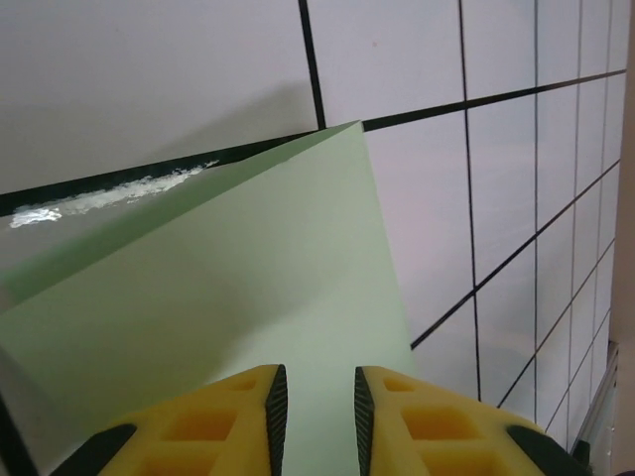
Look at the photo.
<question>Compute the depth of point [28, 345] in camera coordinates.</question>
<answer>7.5 centimetres from the camera.</answer>
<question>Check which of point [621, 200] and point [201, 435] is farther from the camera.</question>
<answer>Point [621, 200].</answer>
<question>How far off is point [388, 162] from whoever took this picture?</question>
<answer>It's roughly 15.2 centimetres from the lens.</answer>
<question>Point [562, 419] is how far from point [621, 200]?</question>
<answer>Just about 33.0 centimetres.</answer>
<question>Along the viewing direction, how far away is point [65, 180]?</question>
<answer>Point [65, 180] sits about 7.9 centimetres away.</answer>
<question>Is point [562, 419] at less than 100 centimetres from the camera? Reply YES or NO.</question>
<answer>YES</answer>
